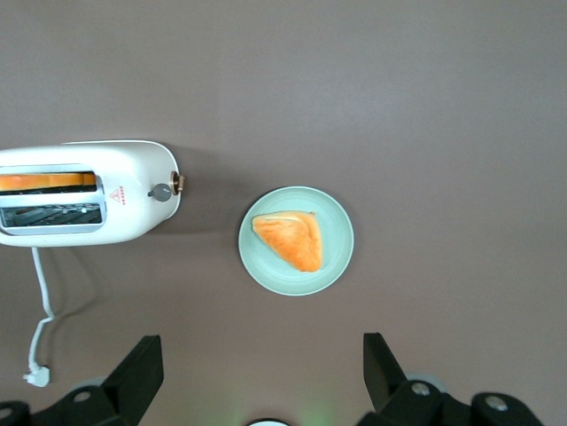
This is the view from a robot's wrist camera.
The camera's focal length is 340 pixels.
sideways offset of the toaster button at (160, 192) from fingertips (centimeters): left 15.7
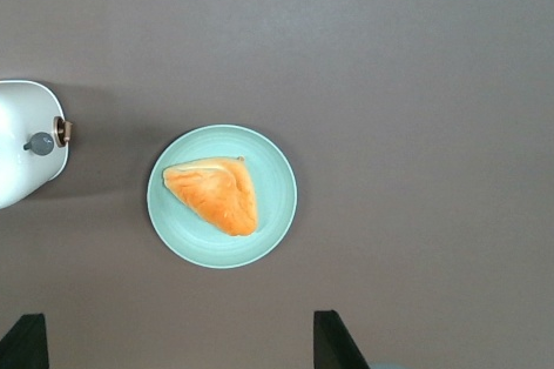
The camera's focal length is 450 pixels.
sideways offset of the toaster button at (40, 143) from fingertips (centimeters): left 16.8
